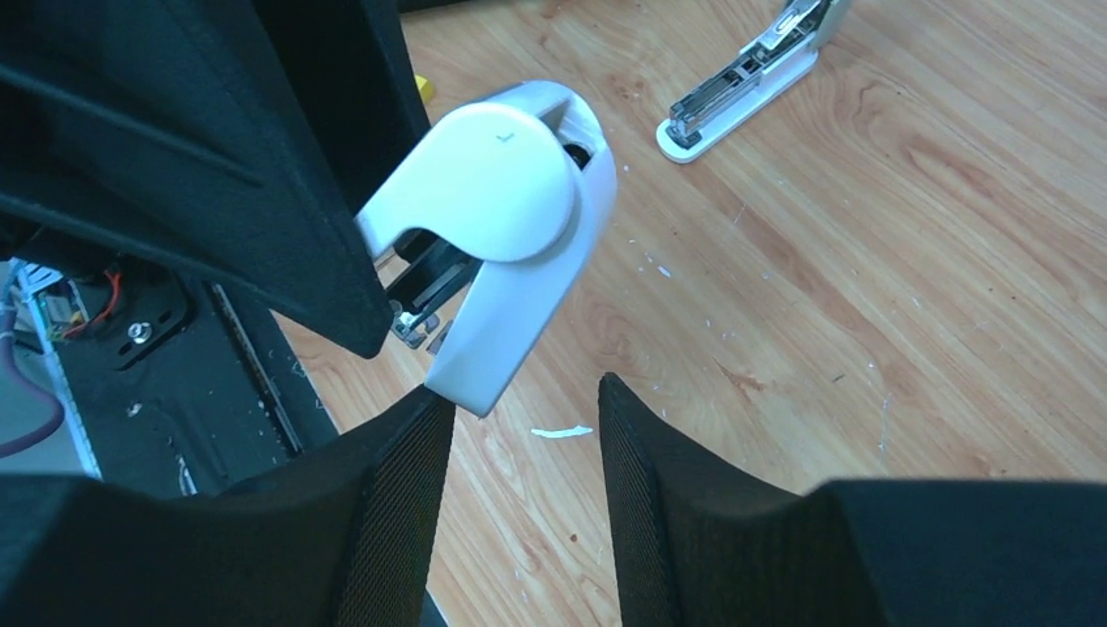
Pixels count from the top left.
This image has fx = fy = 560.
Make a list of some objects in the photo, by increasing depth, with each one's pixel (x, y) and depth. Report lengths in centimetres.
1. white stapler: [520, 179], 8.5 cm
2. white stapler: [782, 55], 30.6 cm

